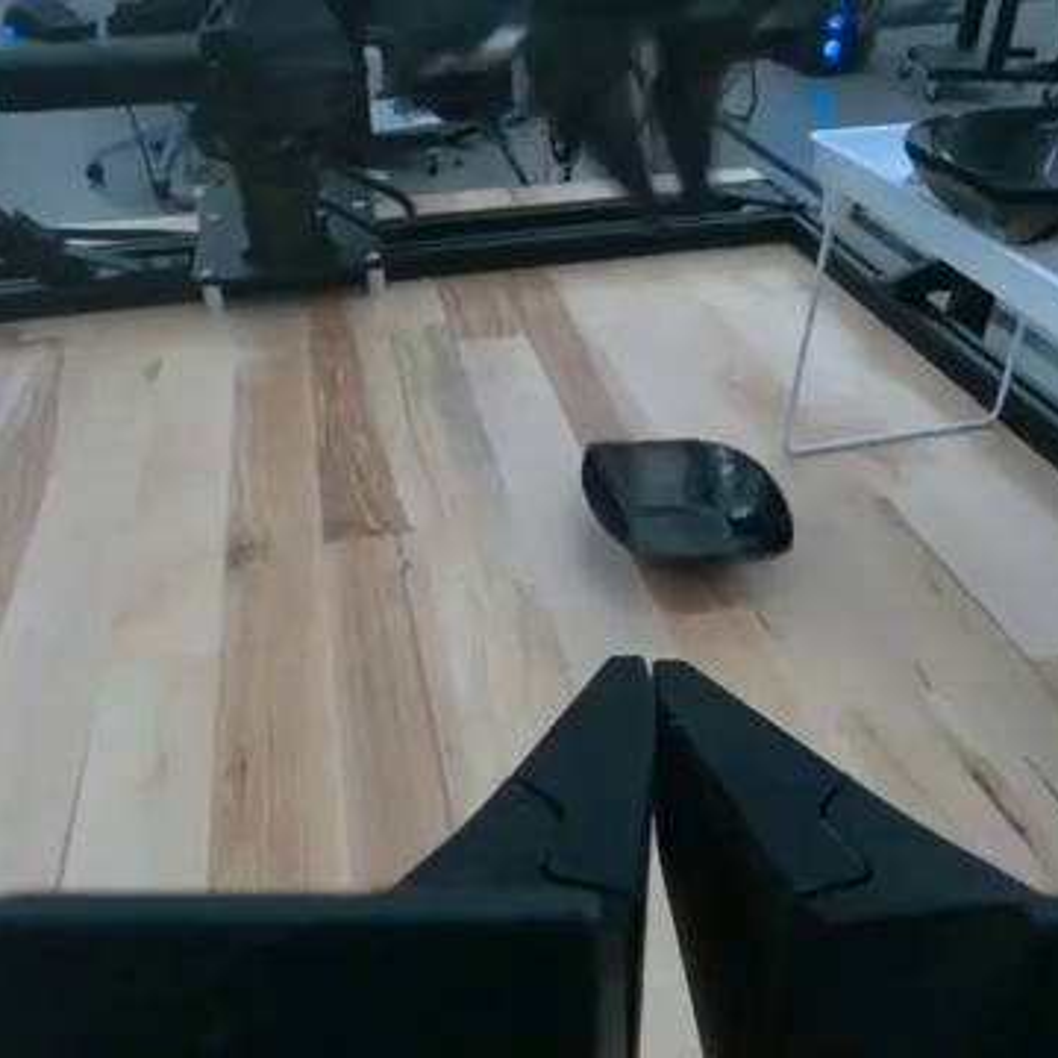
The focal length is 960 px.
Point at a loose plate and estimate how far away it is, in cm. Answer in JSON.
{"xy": [689, 492], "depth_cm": 41.3}
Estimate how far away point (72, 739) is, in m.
0.342
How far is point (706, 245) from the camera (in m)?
0.713
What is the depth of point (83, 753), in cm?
33.6
